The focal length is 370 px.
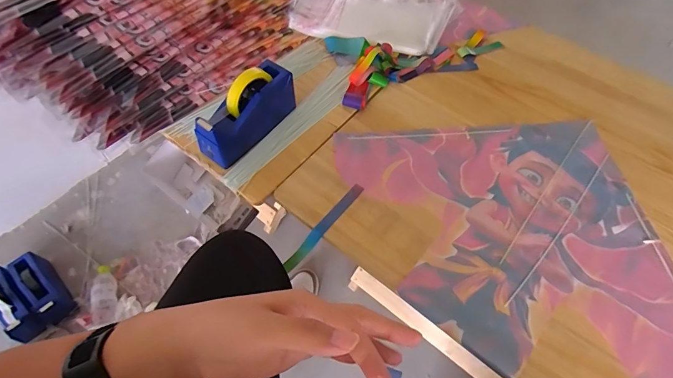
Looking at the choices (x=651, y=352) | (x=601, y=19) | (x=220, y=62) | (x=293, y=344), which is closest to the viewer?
(x=293, y=344)

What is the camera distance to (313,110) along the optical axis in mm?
762

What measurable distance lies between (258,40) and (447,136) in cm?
46.5

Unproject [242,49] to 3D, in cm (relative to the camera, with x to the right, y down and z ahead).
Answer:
(-20.9, -30.9, 81.7)

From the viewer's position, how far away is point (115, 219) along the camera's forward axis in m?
1.138

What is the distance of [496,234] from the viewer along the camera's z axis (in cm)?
63.2

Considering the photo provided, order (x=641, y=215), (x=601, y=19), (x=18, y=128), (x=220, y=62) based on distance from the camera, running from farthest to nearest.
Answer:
(x=601, y=19) → (x=18, y=128) → (x=220, y=62) → (x=641, y=215)

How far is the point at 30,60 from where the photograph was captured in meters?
0.626

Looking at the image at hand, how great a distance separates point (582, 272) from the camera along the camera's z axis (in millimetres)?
604

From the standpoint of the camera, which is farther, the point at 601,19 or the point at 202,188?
the point at 601,19

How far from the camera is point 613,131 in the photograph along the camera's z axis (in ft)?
2.469

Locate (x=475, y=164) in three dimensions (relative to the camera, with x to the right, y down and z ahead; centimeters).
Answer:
(25.8, -4.6, 70.6)

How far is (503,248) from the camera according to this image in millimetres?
620

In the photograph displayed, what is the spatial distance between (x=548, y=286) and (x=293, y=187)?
44.1 centimetres

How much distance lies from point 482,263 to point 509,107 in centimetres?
38.2

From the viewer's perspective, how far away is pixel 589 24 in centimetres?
177.9

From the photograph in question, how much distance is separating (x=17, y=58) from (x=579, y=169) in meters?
1.015

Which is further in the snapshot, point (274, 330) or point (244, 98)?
point (244, 98)

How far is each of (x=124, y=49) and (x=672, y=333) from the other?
1011 mm

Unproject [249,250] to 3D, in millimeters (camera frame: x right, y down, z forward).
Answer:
(-144, 101, 612)

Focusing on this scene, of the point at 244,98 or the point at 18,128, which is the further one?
the point at 18,128

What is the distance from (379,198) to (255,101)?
27.9 cm

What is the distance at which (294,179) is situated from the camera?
26.85 inches
